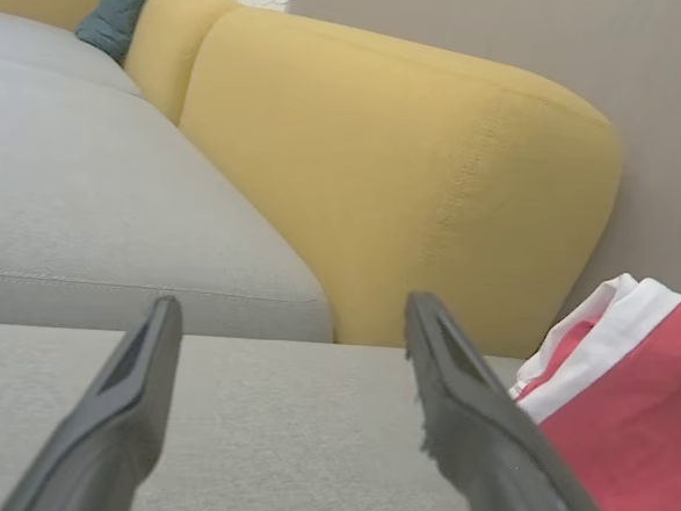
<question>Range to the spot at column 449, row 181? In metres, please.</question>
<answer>Approximately 0.688 metres.</answer>
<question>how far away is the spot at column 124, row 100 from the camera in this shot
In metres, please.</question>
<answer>1.377 metres from the camera.</answer>
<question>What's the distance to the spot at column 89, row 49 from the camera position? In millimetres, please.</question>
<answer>I'd say 2029 millimetres.</answer>
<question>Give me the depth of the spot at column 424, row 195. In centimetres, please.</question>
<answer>70.6 centimetres, roughly.</answer>
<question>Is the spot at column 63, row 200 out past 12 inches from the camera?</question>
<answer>yes</answer>
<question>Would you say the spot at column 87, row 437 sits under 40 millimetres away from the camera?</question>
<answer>no</answer>
